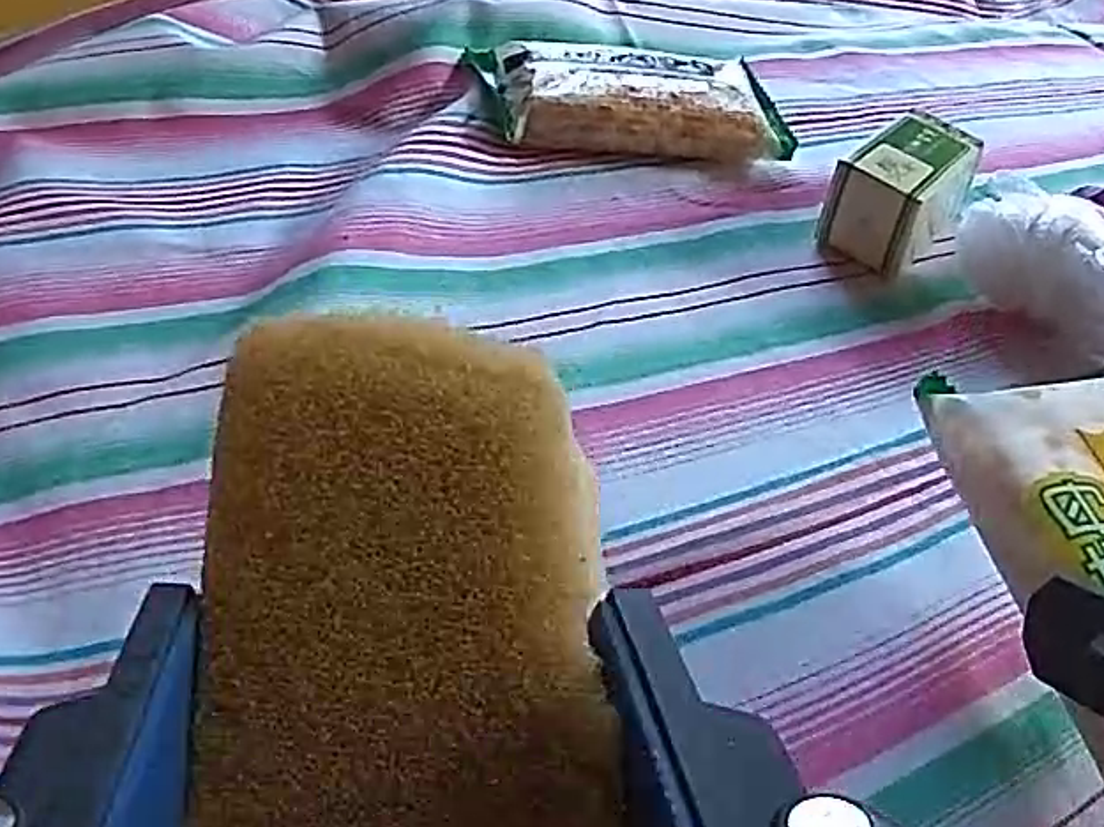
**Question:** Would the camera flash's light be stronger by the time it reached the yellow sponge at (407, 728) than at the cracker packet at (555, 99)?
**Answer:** yes

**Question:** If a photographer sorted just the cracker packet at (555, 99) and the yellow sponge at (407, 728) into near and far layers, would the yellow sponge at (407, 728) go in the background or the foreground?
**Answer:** the foreground

